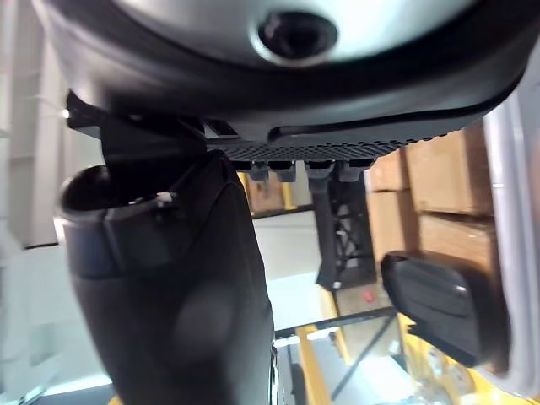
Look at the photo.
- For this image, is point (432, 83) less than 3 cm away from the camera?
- No
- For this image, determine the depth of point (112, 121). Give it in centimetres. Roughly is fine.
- 5 cm
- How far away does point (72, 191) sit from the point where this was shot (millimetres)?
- 53 mm
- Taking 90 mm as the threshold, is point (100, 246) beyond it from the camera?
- No
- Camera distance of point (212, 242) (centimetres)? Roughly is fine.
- 6 cm
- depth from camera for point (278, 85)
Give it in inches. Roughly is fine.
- 2 in
